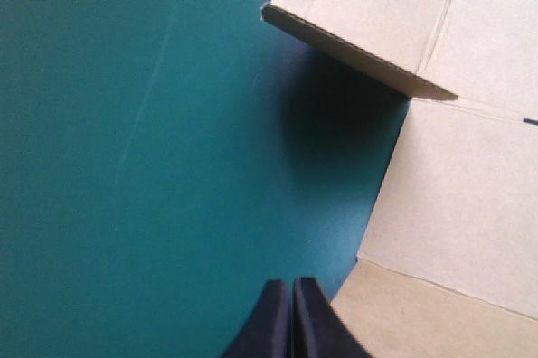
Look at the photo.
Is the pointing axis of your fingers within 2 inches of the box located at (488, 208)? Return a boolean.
False

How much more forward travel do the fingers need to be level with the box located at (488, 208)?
100 millimeters ahead.

